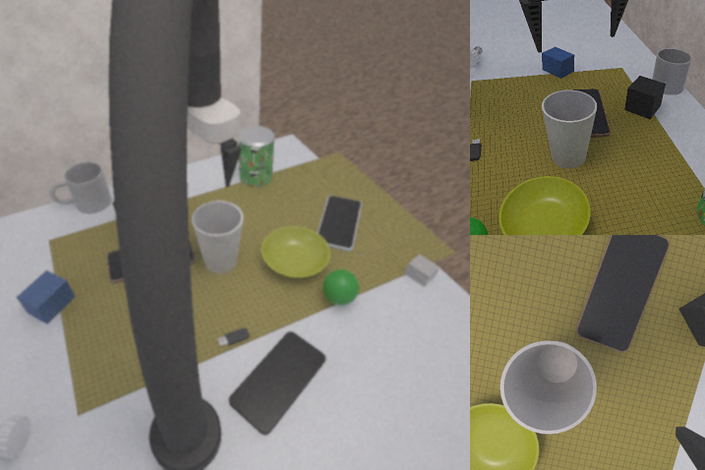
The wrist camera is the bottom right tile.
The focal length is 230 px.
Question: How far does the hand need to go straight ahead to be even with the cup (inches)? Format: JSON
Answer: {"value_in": 6.9}

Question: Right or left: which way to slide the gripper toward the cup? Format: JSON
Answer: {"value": "left"}

